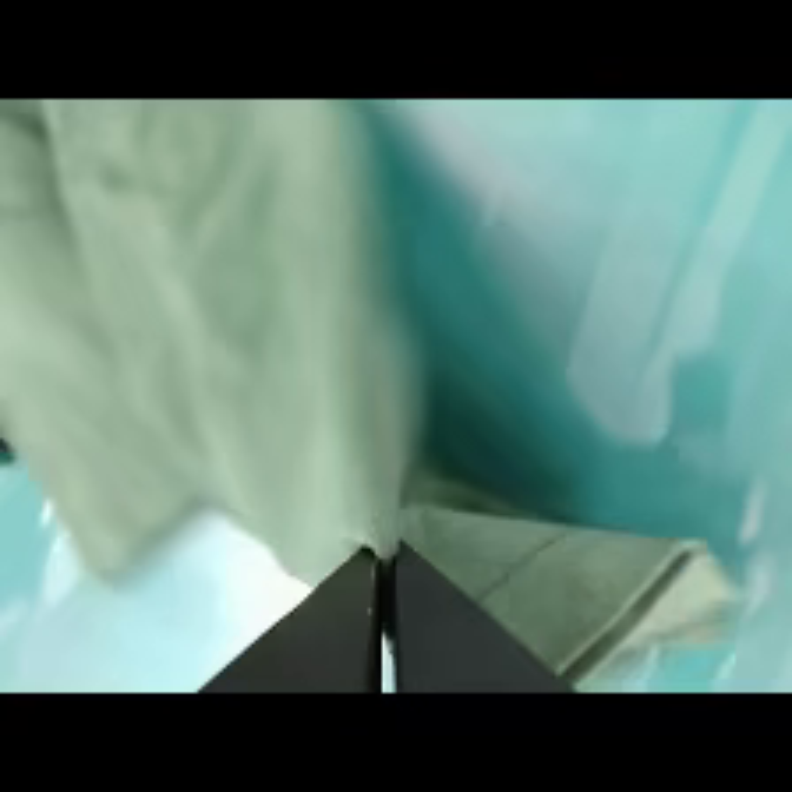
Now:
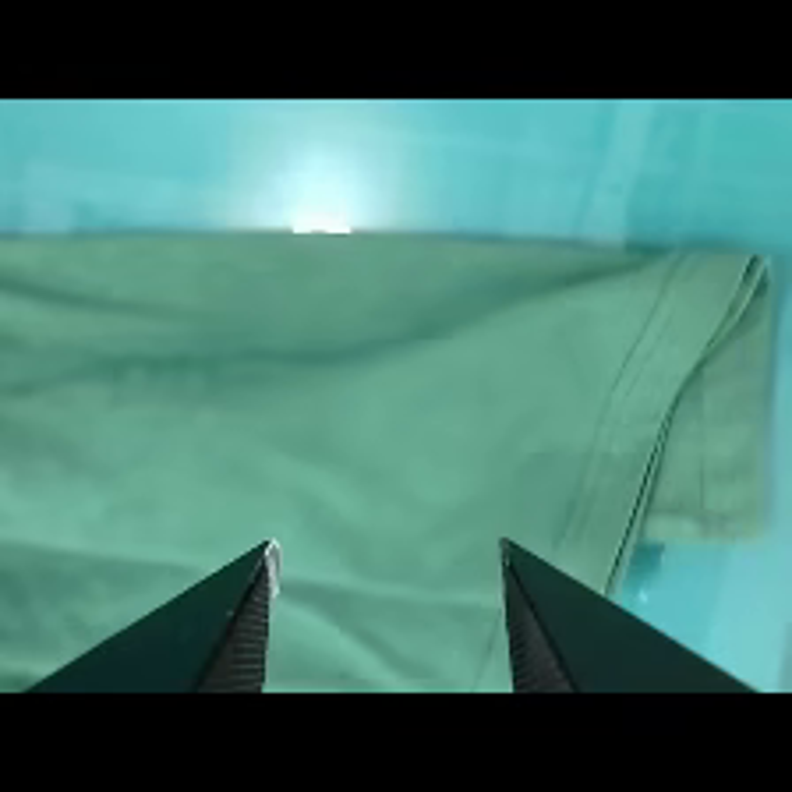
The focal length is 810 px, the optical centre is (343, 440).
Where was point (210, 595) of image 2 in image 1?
on the gripper
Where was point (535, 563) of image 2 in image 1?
on the gripper
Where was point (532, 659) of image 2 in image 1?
on the gripper
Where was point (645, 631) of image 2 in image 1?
on the gripper
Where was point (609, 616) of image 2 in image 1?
on the gripper
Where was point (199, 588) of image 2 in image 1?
on the gripper
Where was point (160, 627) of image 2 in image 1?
on the gripper
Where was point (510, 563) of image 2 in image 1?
on the gripper
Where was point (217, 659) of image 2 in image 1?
on the gripper
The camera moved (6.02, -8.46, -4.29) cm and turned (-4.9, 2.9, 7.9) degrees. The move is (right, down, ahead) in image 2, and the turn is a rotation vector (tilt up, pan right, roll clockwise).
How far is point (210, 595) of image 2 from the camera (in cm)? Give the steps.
Match in image 1: it moves with the camera, so can't triangulate
Estimated depth ≈ 13.8 cm
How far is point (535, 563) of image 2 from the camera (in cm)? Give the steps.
Match in image 1: it moves with the camera, so can't triangulate
Estimated depth ≈ 15.2 cm
